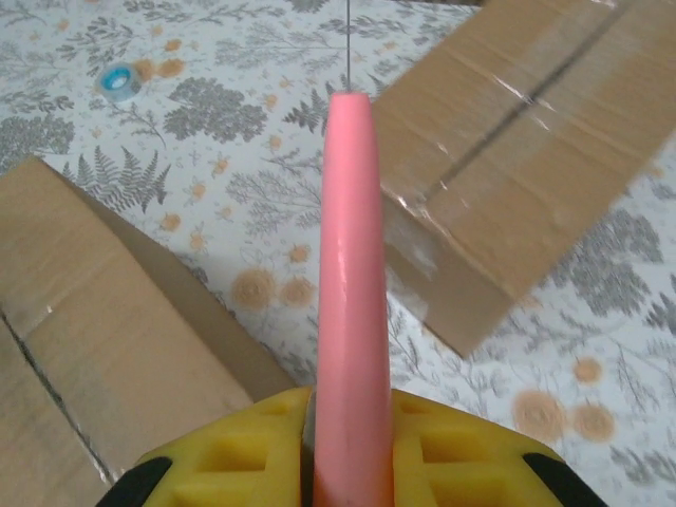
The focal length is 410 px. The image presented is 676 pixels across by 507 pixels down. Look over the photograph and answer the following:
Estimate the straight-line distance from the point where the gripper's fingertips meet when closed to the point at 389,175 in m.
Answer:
0.15

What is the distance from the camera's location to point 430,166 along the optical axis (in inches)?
8.78

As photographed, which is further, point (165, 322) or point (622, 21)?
point (622, 21)

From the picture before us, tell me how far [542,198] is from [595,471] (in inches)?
9.03

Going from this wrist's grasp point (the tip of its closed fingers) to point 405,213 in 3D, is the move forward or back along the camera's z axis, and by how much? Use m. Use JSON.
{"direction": "forward", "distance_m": 0.124}

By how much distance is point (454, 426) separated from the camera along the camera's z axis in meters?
0.07

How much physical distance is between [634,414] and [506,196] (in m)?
0.23

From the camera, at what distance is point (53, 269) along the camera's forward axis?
0.22 metres

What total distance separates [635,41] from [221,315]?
1.075 ft

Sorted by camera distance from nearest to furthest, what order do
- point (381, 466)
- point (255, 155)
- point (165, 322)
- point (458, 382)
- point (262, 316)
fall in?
1. point (381, 466)
2. point (165, 322)
3. point (458, 382)
4. point (262, 316)
5. point (255, 155)

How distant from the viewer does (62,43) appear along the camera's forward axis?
536mm

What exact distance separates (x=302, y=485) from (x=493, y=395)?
0.987ft

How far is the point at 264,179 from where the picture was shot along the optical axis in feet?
1.40

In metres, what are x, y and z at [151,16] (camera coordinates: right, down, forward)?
(-0.251, -0.313, 0.540)

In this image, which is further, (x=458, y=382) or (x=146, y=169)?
(x=146, y=169)

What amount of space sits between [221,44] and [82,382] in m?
0.45

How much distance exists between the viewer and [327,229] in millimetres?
78

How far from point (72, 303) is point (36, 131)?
1.275 feet

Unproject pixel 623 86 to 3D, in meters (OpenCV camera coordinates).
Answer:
(0.160, -0.094, 0.230)

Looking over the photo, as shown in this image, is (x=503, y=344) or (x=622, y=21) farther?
(x=503, y=344)

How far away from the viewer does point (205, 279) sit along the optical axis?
391 mm

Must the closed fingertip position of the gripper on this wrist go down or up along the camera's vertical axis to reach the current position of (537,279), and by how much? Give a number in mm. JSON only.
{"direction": "up", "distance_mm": 23}

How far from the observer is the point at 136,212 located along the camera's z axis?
42.6cm

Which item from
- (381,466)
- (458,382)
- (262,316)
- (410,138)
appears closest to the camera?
(381,466)

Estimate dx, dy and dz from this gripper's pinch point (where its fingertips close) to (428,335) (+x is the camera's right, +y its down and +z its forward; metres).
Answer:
(0.073, 0.034, 0.259)

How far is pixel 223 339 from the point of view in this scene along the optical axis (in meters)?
0.24

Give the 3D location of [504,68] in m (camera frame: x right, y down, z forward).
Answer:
(0.099, -0.112, 0.247)
